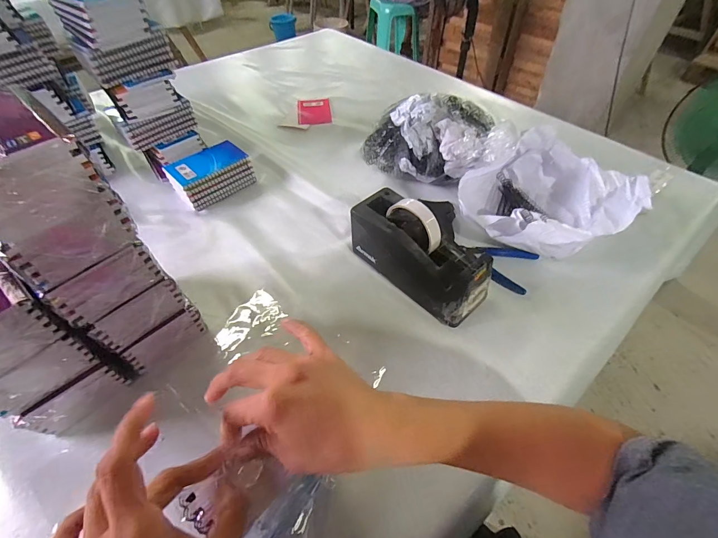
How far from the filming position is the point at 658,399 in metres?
1.152

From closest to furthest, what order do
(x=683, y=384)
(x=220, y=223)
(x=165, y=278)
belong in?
(x=165, y=278)
(x=220, y=223)
(x=683, y=384)

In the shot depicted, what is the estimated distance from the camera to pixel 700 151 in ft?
3.677

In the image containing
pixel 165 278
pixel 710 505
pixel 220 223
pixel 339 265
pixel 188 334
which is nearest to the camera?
pixel 710 505

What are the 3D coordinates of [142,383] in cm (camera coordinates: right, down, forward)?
(-26.8, 14.2, 43.3)

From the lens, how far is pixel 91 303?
0.339m

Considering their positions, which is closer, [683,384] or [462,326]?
[462,326]

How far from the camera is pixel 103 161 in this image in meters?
0.678

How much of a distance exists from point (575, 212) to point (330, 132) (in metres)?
0.505

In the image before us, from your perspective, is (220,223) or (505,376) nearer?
(505,376)

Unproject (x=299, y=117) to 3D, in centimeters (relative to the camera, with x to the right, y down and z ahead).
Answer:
(-14.2, -35.8, 82.5)

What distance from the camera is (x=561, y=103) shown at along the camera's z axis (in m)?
1.284

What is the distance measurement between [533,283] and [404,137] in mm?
313

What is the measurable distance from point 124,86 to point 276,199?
29.9 centimetres

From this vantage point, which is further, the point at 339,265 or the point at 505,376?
the point at 339,265

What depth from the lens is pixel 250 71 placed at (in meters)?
1.006

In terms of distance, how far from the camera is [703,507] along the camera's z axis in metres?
0.191

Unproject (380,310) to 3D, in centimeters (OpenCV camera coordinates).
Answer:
(3.0, 5.8, 48.3)

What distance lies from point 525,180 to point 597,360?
332mm

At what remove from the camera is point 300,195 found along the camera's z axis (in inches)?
25.60

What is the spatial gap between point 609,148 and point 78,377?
976mm

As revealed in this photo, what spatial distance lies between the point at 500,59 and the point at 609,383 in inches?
65.44

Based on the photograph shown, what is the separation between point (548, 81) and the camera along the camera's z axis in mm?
1294
